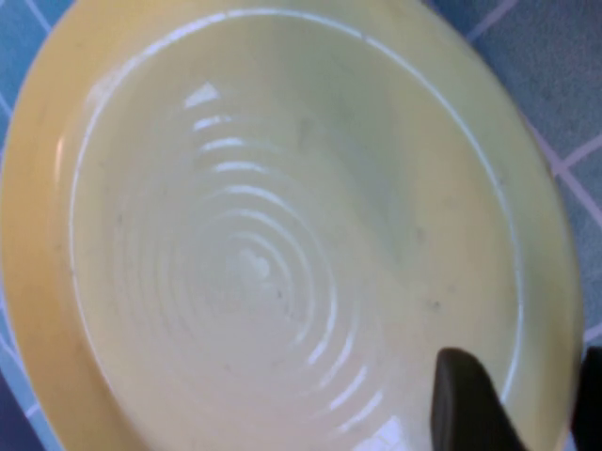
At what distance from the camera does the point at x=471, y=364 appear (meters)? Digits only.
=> 0.104
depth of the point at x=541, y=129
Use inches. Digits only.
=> 7.2
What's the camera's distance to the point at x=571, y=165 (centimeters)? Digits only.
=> 18.2
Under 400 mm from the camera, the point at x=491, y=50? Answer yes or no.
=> Yes.
